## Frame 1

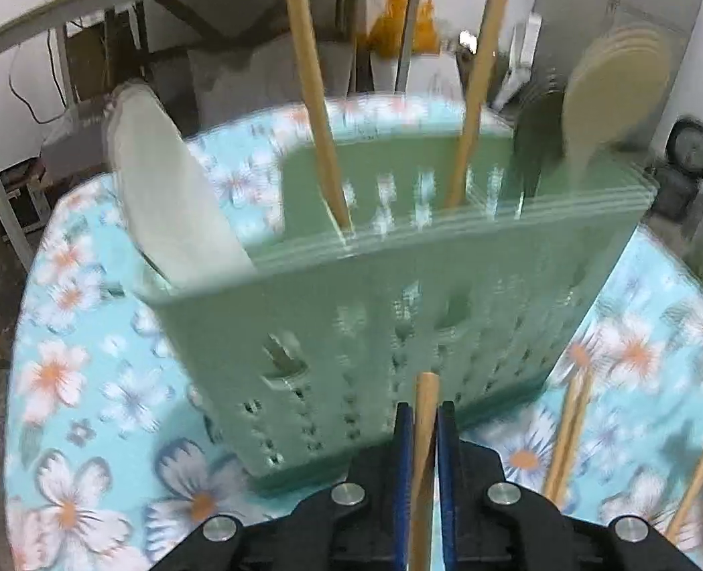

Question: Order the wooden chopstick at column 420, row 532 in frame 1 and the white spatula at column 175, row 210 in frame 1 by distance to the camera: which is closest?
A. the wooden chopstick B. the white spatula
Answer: A

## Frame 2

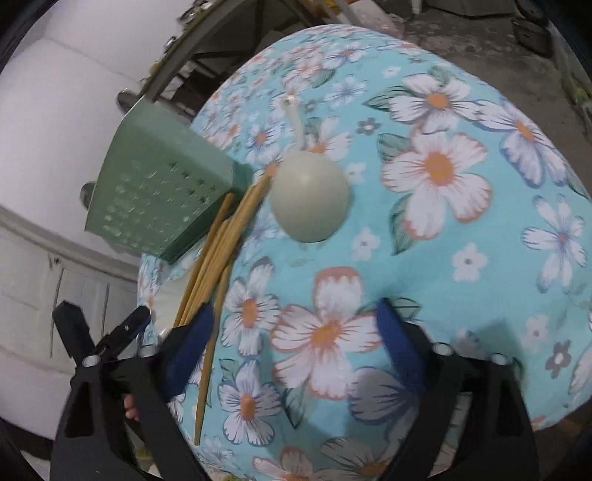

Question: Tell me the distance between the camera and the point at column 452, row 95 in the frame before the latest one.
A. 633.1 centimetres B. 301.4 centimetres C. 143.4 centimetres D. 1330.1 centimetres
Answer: C

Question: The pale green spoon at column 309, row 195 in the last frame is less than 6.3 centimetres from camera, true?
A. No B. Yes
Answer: A

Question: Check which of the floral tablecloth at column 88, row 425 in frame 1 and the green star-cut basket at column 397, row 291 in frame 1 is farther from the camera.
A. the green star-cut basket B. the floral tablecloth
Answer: B

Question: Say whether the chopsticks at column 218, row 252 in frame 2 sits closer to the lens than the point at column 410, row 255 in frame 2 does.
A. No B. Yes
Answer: A

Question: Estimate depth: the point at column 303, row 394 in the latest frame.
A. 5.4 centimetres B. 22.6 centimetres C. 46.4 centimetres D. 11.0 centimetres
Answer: D

